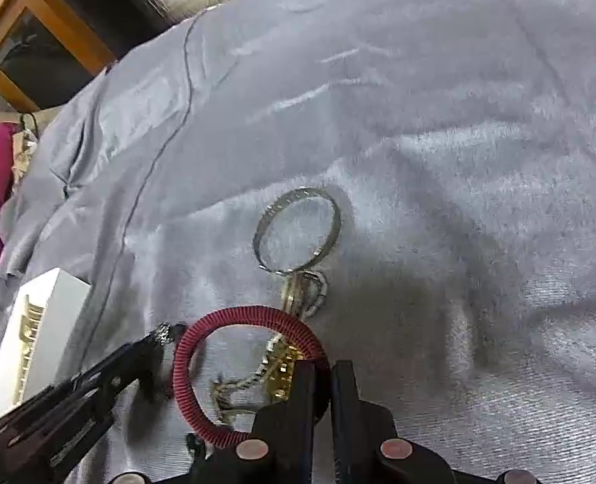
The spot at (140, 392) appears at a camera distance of 249 millimeters.
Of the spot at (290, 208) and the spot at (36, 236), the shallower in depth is the spot at (290, 208).
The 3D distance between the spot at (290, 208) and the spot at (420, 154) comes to 93 millimeters.
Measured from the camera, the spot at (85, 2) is 799 millimeters away.
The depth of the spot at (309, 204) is 262 millimeters.
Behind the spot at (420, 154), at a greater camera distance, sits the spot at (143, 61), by 388 millimeters.
